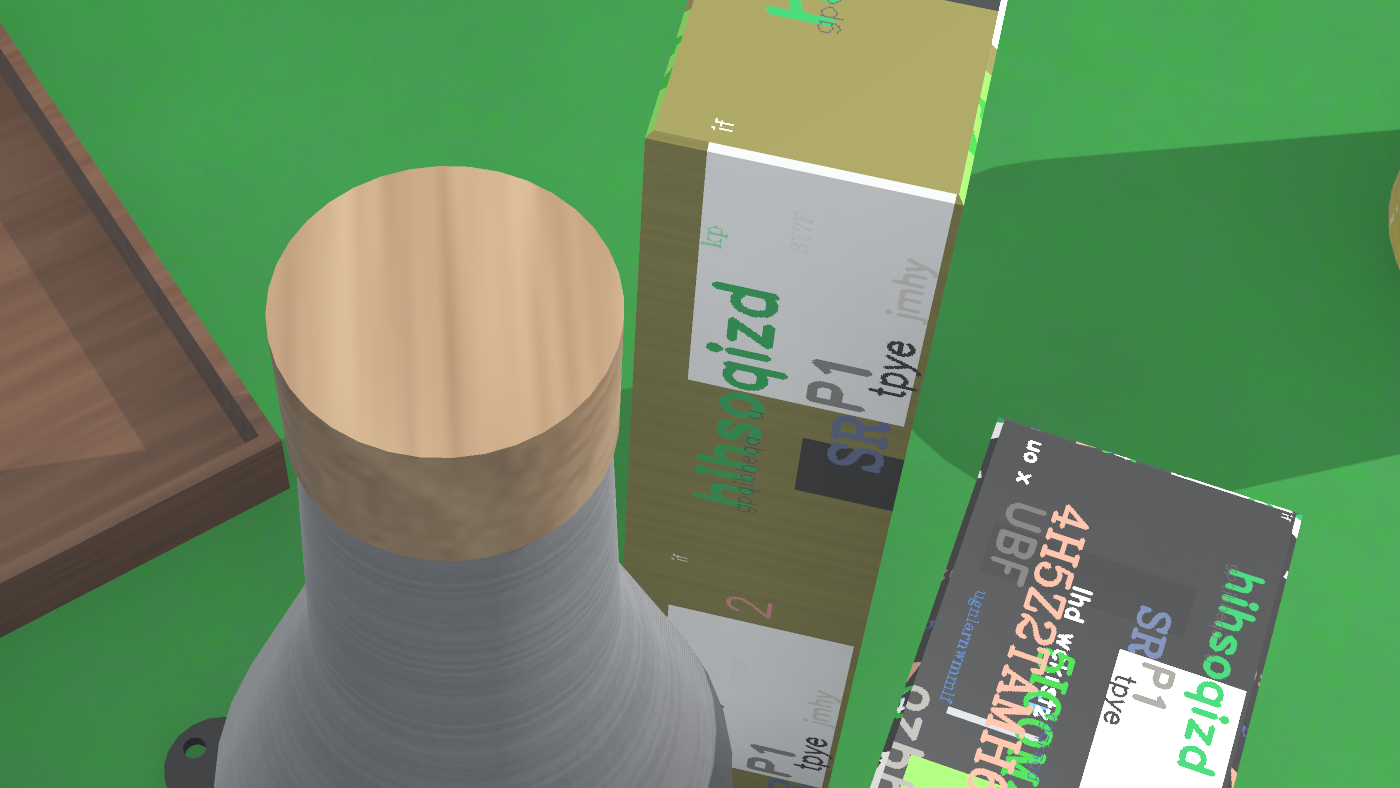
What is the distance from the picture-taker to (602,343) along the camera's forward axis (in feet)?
0.659

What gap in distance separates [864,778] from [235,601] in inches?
4.72

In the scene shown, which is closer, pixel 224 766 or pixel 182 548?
pixel 224 766

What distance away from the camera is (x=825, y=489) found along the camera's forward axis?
1.113ft

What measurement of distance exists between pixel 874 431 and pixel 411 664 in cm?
11.3

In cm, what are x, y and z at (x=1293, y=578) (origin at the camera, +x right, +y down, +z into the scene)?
(11.3, 3.5, 45.9)

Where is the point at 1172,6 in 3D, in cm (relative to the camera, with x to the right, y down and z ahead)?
(10.6, -8.7, 53.8)

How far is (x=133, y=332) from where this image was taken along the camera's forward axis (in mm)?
473

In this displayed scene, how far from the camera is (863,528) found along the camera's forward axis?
1.134 ft

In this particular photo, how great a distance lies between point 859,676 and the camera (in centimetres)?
44.3

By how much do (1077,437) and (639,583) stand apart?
13.2 centimetres

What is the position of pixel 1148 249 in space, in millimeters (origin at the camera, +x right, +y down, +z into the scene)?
(93, -30, 501)

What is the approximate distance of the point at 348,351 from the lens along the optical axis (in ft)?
0.654

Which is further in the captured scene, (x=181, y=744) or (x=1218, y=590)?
(x=181, y=744)

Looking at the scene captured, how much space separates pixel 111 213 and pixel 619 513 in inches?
4.56

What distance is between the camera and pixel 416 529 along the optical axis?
0.204 meters

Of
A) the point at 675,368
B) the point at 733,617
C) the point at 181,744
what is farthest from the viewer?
the point at 181,744

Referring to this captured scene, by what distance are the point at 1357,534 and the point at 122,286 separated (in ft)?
0.810

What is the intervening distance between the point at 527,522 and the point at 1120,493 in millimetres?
94

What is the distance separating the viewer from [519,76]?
0.517 metres

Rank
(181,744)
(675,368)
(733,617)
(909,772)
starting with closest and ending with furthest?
(909,772)
(675,368)
(733,617)
(181,744)

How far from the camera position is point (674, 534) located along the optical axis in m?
0.359
